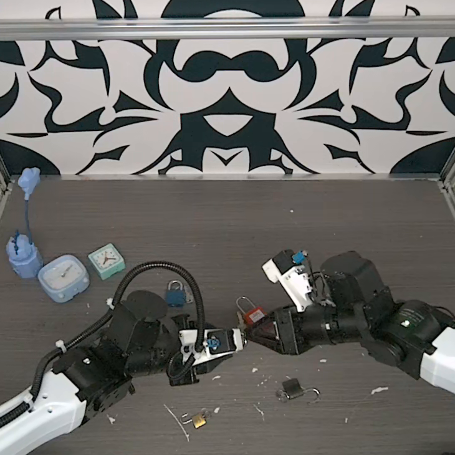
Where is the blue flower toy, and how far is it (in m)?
(25, 260), 0.999 m
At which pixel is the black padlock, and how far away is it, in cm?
(292, 388), 88.5 cm
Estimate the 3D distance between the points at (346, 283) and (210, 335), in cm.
19.2
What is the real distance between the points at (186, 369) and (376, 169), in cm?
86.0
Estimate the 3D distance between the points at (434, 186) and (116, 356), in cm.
100.6
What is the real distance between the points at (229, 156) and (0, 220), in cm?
60.6
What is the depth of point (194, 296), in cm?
60.5
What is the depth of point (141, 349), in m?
0.63
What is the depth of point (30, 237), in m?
0.99
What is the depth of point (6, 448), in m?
0.48
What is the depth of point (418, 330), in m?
0.56
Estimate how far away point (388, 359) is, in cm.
56.4
